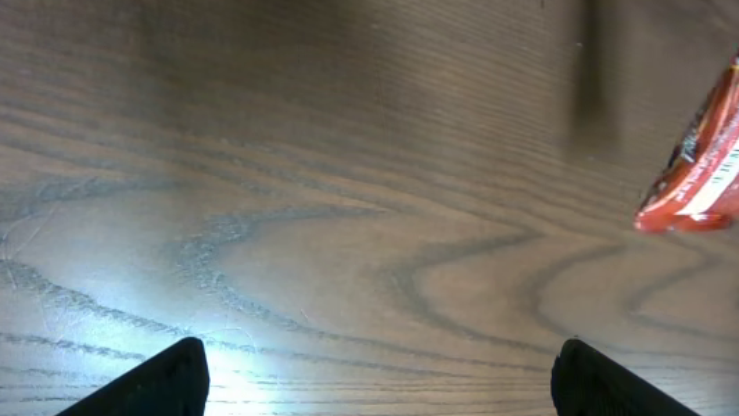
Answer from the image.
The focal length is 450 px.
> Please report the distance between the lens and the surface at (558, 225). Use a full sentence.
The z-distance from the camera to the surface at (558, 225) is 29.7 cm.
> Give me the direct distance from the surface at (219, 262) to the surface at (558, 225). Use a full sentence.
The segment joining the surface at (219, 262) and the surface at (558, 225) has a length of 21.3 cm.
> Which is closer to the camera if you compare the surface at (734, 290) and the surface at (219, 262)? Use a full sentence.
In this photo, of the surface at (734, 290) and the surface at (219, 262), the one closer to the camera is the surface at (219, 262).
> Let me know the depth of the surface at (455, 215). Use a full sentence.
The estimated depth of the surface at (455, 215) from the camera is 26.9 cm.
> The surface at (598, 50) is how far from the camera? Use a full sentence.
The estimated depth of the surface at (598, 50) from the camera is 29.7 cm.
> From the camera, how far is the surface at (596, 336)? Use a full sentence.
The z-distance from the camera to the surface at (596, 336) is 31.9 cm.
